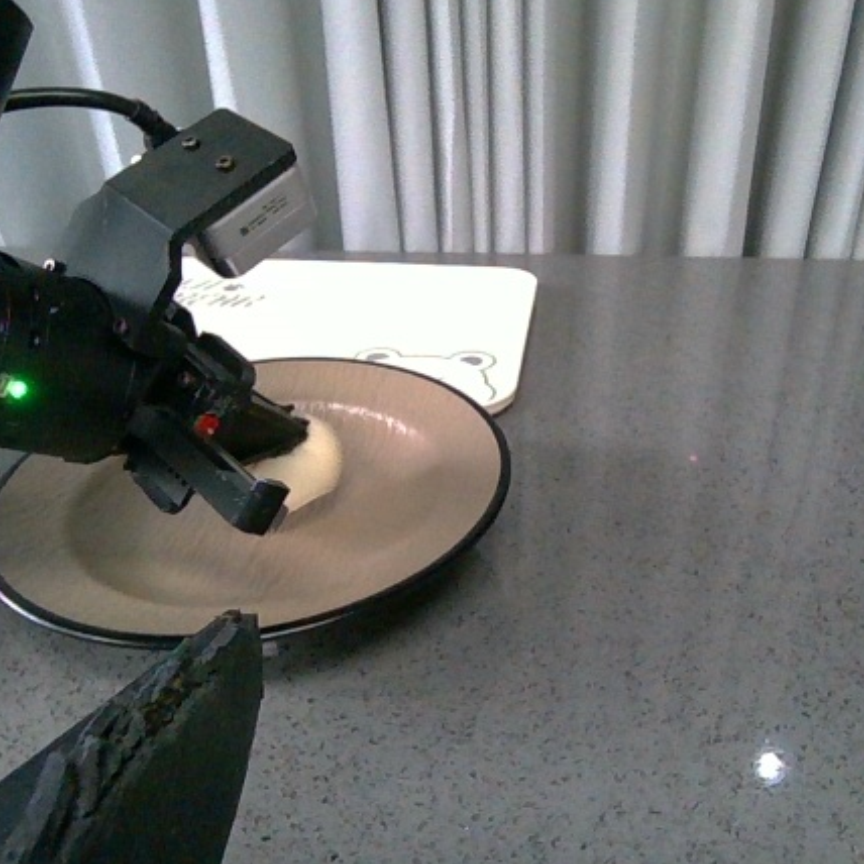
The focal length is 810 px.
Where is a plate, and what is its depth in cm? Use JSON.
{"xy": [384, 509], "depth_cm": 37.6}
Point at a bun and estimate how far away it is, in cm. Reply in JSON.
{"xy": [319, 459], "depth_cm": 34.9}
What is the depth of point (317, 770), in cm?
27.2
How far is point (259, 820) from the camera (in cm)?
25.6
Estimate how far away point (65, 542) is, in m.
0.324
